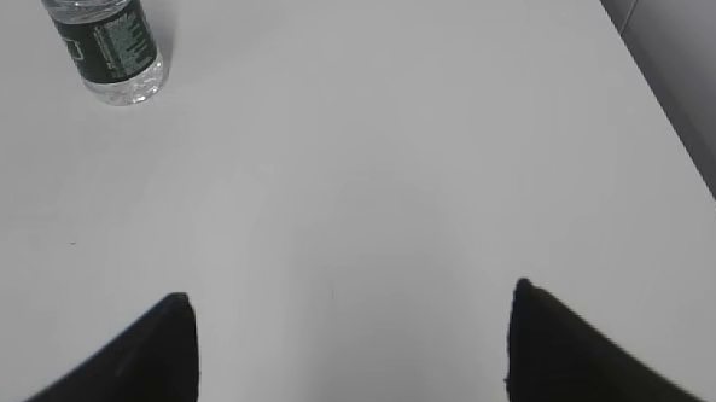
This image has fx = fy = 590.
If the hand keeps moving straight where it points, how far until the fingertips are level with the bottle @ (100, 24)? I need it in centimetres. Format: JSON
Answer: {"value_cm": 31.3}
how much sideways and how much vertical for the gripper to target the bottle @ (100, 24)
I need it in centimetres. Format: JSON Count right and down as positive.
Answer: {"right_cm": -16.1, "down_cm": -1.5}
